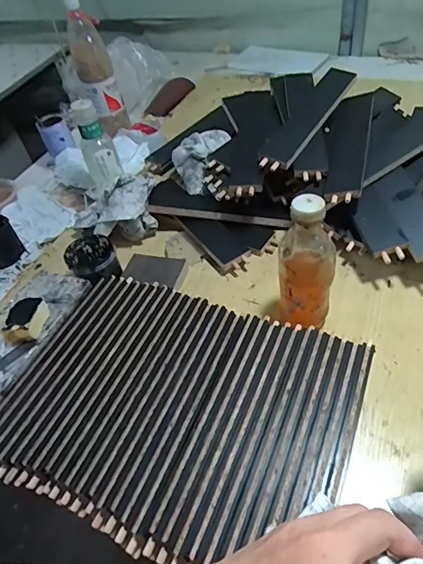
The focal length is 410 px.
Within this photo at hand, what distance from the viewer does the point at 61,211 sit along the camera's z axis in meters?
0.914

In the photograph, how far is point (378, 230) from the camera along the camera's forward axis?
629 mm

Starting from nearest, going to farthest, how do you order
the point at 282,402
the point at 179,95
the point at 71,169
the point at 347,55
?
the point at 282,402
the point at 71,169
the point at 179,95
the point at 347,55

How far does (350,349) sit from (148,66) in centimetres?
111.0

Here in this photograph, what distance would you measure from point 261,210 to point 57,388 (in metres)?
0.466

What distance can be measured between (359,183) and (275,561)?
0.560 meters

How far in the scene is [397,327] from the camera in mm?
587

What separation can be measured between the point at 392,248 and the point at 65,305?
48.9 cm

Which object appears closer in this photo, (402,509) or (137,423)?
(402,509)

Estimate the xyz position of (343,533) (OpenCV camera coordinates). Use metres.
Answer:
(0.072, 0.137, 0.216)

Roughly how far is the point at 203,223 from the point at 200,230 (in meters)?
0.013

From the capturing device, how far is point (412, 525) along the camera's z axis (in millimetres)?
247

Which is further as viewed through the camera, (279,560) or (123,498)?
(123,498)

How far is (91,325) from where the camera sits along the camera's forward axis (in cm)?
58.6

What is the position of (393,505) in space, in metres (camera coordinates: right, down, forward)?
(0.116, 0.142, 0.251)

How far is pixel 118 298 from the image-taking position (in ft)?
2.053

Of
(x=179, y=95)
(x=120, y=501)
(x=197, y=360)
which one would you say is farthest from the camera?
(x=179, y=95)

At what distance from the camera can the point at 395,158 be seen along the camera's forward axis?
69.0cm

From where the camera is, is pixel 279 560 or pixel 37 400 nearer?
pixel 279 560

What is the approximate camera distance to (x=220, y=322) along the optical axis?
56.6 centimetres

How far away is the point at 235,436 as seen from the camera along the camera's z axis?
450 millimetres

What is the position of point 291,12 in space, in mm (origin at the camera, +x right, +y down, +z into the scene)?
(298, -995, 1548)

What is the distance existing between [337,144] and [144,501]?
2.014 feet
